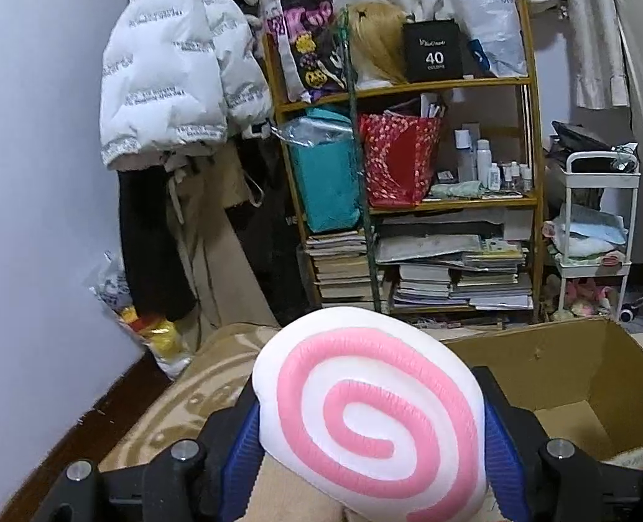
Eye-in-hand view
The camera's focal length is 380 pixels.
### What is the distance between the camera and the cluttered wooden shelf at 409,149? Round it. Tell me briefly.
Depth: 0.94 metres.

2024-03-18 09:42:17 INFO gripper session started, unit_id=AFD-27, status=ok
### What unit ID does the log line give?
The unit ID in the log line is AFD-27.

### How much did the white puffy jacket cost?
Can't tell from the photo.

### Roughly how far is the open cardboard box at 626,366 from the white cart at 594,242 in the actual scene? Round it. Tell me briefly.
roughly 0.66 metres

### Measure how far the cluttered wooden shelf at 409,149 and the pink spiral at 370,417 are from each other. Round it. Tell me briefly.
~0.93 metres

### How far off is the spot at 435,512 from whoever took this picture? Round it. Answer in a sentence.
It's about 0.08 metres away.

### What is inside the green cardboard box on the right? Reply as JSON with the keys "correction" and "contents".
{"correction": "The cardboard box is brown, not green.", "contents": "It looks empty in the part that can be seen."}

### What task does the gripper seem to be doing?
Gripping a soft-looking swirl-patterned object

